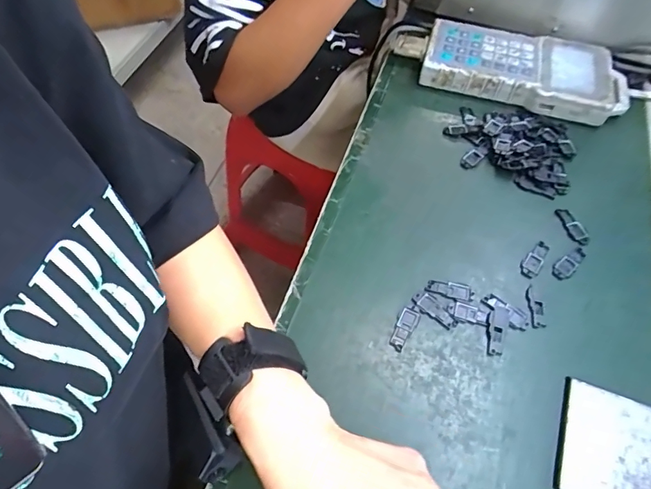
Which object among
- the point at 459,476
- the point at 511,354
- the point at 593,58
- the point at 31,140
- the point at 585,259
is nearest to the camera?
the point at 31,140

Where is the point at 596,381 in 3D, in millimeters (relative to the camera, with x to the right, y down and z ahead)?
(204, 103, 342)

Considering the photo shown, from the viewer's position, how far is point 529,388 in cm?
34.0

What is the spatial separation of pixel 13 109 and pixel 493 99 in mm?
469

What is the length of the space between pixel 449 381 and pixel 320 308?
14.2 cm

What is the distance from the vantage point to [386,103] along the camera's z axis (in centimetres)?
50.5

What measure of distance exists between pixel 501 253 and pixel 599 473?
0.584ft

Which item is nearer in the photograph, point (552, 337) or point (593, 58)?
point (552, 337)

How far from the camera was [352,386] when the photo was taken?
0.333m

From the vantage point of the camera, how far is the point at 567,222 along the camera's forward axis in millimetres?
426

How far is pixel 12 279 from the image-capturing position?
0.167 m

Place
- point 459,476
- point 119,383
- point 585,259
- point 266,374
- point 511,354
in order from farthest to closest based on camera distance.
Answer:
point 585,259, point 511,354, point 459,476, point 266,374, point 119,383

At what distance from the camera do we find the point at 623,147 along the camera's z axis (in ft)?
1.517

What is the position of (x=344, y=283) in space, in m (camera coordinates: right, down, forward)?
(0.017, 0.036, 0.413)

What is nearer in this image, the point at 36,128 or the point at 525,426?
the point at 36,128

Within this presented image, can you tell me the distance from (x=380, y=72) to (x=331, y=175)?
297mm

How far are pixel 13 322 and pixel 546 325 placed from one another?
0.357m

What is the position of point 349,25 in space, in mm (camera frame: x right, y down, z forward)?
(39, -352, 740)

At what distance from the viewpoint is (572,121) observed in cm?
50.5

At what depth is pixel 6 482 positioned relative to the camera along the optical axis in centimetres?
16.2

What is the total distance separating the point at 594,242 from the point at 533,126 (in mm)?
139

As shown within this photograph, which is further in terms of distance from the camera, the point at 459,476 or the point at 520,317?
the point at 520,317

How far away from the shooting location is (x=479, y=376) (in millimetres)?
345
